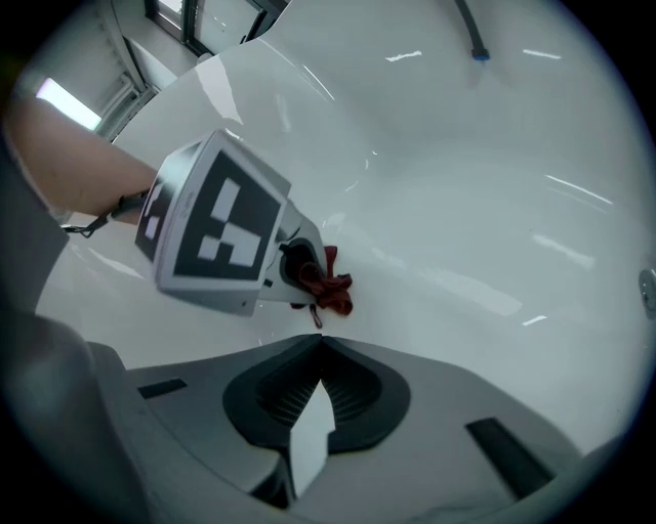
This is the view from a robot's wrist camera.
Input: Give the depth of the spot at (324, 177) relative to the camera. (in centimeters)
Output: I'd estimate 24.5 cm.
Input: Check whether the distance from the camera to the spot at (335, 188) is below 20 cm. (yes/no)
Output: No.
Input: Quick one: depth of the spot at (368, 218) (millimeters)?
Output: Around 239 mm.
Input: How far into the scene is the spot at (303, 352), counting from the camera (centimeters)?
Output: Somewhere near 6.4 cm.
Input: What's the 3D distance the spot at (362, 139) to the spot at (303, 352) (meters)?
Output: Close to 0.326 m.
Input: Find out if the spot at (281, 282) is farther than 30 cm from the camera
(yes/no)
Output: No.
